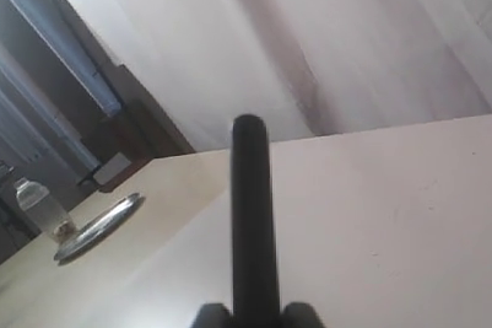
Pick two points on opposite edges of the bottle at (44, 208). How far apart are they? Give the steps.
True size ≈ 8.7 cm
Edge pixels: (32, 219), (55, 199)
Apparent size = √((55 - 32)² + (219 - 199)²) = 30 px
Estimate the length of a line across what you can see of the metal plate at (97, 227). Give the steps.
True size ≈ 26.3 cm
Edge pixels: (57, 260), (141, 196)
Apparent size = √((141 - 57)² + (260 - 196)²) = 106 px
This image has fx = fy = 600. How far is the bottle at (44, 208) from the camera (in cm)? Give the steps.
Distance from the camera = focal length · true size / apparent size = 600 · 8.7 / 30 = 174.0 cm
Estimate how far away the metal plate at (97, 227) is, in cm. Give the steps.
Distance from the camera = focal length · true size / apparent size = 600 · 26.3 / 106 = 148.9 cm
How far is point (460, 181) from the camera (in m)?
0.52
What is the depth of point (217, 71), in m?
1.47
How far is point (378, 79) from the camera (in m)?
0.93
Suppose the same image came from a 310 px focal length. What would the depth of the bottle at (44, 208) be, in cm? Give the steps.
Distance from the camera = focal length · true size / apparent size = 310 · 8.7 / 30 = 89.9 cm
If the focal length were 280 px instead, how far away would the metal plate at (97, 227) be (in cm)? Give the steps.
Distance from the camera = focal length · true size / apparent size = 280 · 26.3 / 106 = 69.5 cm
